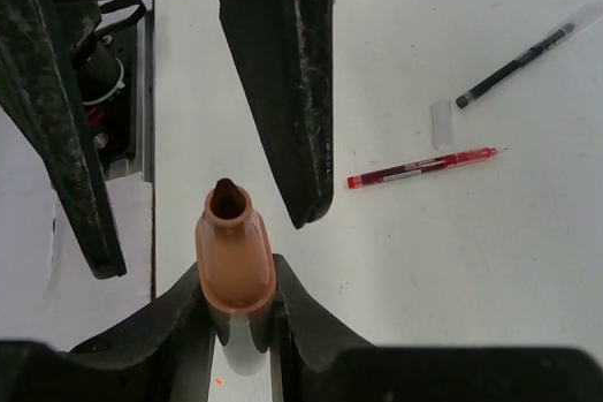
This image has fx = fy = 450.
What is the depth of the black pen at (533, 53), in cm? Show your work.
Real size ≈ 14.9 cm
Endpoints: (459, 107), (600, 5)
Size in the image = √((600 - 459)² + (107 - 5)²) = 174 px
Depth = focal length × real size / size in the image = 450 × 14.9 / 174 = 38.5 cm
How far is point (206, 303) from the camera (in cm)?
10.9
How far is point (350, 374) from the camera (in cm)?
3.5
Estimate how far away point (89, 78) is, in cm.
45.8
